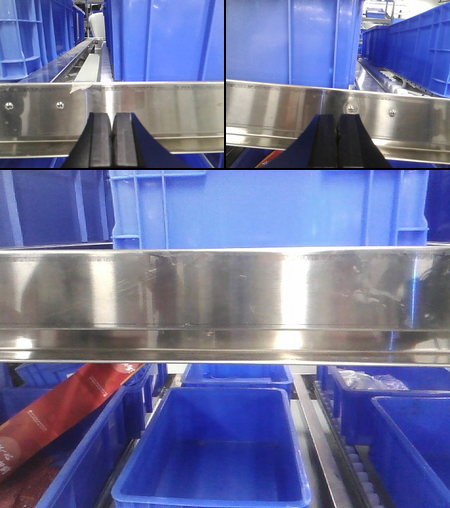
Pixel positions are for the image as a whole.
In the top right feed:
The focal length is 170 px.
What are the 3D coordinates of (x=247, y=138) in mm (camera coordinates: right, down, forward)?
(-127, 92, 258)

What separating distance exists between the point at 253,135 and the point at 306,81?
11.2 cm

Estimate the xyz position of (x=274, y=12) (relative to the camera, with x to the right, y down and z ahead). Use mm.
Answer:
(-81, -87, 238)

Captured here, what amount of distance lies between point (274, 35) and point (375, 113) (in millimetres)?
180

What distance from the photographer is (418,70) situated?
1.211 feet

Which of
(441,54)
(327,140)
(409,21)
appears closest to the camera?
(327,140)

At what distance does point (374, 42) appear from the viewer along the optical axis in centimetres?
71.9

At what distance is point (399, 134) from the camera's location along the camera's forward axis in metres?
0.248

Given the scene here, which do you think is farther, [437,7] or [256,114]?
[437,7]

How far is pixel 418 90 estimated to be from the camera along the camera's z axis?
37.1 centimetres

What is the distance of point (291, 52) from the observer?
9.89 inches

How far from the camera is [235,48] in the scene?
0.826ft

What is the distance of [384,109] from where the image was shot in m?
0.241

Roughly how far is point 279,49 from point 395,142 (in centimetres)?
21.5

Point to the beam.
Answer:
[401,119]

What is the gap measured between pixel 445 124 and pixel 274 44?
267 millimetres

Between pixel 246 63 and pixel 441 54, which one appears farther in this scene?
pixel 441 54

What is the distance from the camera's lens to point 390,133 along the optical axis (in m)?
0.248
